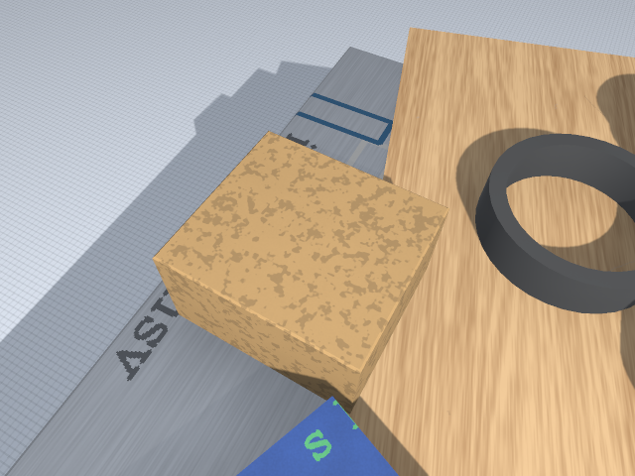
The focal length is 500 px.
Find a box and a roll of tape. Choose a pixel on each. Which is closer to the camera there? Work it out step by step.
Box: pixel (303, 264), depth: about 18.4 cm
Roll of tape: pixel (527, 254), depth: about 21.9 cm
Comparison: 18.4 < 21.9
Closer: box
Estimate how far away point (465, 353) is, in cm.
21.7
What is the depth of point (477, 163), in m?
0.282
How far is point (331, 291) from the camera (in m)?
0.178
